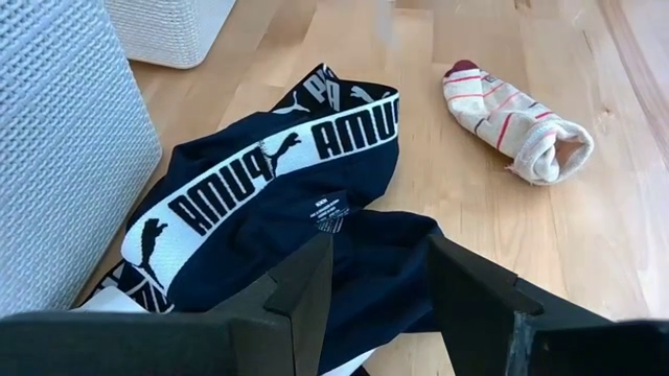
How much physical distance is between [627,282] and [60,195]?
34.6 centimetres

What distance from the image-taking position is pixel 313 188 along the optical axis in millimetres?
220

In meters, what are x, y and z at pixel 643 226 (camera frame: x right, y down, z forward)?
(0.219, 0.024, 0.239)

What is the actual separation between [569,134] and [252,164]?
21.6 centimetres

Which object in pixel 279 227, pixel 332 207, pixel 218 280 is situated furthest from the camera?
pixel 332 207

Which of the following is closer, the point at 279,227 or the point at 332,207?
the point at 279,227

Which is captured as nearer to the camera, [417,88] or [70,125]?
[70,125]

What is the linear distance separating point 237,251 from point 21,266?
109mm

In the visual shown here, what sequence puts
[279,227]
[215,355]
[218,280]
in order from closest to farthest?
[215,355] → [218,280] → [279,227]

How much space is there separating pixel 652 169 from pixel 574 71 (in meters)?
0.122

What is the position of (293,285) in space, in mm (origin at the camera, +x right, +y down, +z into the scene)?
(-9, 19, 69)

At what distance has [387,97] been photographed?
220 mm

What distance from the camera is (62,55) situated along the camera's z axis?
162mm

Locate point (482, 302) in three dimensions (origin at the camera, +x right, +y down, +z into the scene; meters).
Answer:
(0.029, 0.022, 0.068)

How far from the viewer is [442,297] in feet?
0.288

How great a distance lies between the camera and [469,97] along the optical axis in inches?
11.34

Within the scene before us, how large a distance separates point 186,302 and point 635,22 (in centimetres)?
51.3

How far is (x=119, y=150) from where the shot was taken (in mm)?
221

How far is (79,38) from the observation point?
170mm

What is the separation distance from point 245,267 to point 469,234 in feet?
0.521

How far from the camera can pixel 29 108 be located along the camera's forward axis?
15.3 centimetres

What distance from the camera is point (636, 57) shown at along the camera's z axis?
340mm

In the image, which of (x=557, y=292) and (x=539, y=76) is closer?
(x=557, y=292)
